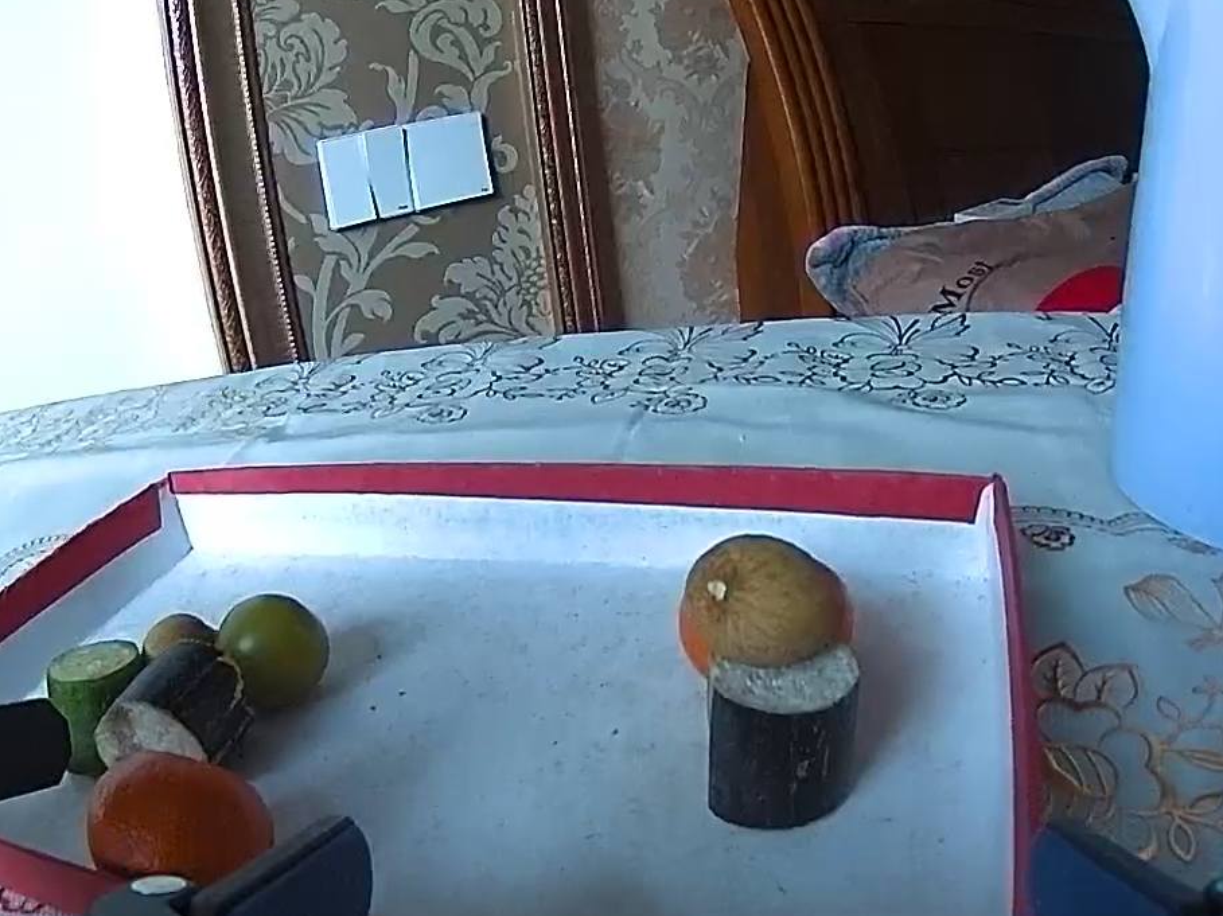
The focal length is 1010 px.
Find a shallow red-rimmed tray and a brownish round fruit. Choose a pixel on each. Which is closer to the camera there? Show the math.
Shallow red-rimmed tray: pixel (509, 716), depth ≈ 26.0 cm
Brownish round fruit: pixel (763, 600), depth ≈ 19.6 cm
Comparison: 19.6 < 26.0
Closer to the camera: brownish round fruit
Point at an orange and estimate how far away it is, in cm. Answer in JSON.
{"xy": [158, 813], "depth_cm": 18.3}
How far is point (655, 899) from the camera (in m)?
0.20
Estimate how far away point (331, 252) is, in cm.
87.2
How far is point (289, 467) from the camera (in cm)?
34.4
